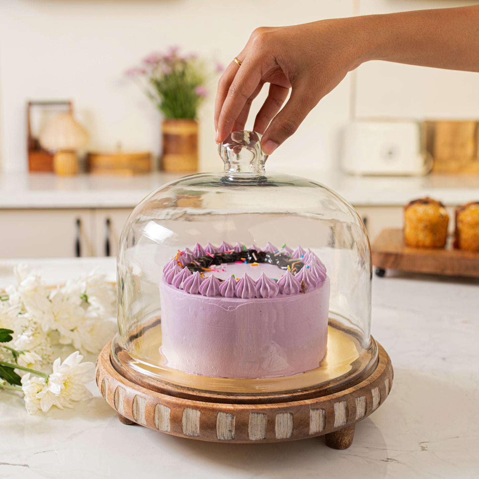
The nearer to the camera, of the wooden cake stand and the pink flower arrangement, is the wooden cake stand.
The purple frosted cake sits 81 cm from the camera.
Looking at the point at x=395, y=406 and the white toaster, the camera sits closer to the point at x=395, y=406.
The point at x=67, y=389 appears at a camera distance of 84 cm.
